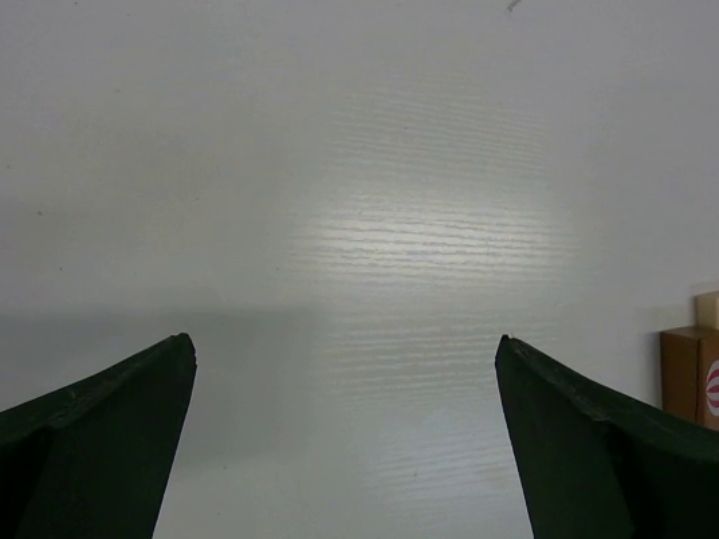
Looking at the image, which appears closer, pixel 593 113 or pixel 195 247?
pixel 195 247

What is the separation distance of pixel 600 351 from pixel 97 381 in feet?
0.918

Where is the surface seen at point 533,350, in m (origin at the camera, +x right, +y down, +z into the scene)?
(0.043, 0.020, 0.129)

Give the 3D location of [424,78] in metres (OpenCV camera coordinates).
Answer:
(0.033, -0.098, 0.271)

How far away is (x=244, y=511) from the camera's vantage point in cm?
25.4

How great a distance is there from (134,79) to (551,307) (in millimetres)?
242

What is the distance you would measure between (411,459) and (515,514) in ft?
0.248

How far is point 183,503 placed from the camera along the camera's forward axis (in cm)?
24.6

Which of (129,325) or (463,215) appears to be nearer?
(129,325)

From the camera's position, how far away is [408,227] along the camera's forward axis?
271 mm

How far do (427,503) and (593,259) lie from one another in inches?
6.57

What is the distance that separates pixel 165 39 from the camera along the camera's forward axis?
0.239 m

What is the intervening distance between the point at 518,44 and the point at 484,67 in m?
0.024

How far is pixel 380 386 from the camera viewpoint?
0.270 meters

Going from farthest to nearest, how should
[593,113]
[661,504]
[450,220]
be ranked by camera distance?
[593,113], [450,220], [661,504]

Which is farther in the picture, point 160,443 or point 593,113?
point 593,113

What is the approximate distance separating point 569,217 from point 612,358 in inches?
3.50

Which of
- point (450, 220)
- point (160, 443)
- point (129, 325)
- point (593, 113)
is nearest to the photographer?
point (160, 443)

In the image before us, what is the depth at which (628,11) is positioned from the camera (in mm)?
302

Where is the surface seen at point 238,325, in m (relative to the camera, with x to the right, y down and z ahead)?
(-0.058, 0.027, 0.250)

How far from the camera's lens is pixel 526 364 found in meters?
0.124

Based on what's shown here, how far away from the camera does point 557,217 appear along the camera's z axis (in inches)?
11.59

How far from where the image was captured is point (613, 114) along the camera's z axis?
302 mm
